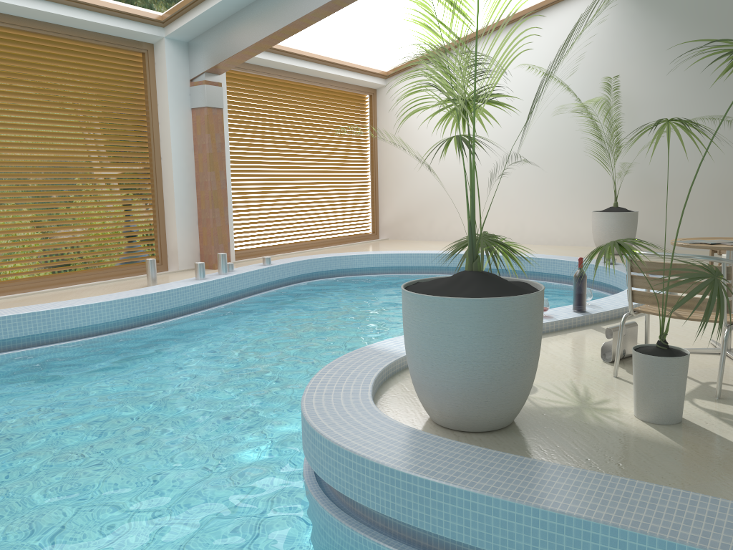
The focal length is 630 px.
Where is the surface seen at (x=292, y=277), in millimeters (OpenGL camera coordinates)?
(-1054, -36, -9033)

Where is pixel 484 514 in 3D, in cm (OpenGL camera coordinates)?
(40, -82, -216)

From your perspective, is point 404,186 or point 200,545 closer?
point 200,545

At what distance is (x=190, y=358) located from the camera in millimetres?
5210

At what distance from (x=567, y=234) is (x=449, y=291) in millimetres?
8669

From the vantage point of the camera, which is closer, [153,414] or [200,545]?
[200,545]

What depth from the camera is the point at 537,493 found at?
214 cm

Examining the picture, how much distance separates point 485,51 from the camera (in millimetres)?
11344

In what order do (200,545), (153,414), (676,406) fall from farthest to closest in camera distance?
1. (153,414)
2. (676,406)
3. (200,545)

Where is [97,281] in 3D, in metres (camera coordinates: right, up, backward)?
(-3.33, -0.08, -7.87)

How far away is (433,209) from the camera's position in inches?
486

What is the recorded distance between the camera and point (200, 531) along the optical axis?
2580mm

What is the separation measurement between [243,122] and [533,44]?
5.10 m

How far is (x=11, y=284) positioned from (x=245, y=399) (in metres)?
4.29

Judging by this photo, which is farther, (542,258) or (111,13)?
(542,258)

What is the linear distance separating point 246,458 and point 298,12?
18.9ft

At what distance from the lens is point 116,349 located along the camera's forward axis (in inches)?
219

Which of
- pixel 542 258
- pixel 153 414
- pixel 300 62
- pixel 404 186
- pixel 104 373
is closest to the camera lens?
pixel 153 414

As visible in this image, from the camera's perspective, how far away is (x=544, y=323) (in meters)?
4.72

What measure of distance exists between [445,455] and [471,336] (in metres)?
0.51

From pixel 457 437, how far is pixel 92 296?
4676 mm

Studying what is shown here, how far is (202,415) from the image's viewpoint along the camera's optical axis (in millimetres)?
3905

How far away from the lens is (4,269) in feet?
23.5
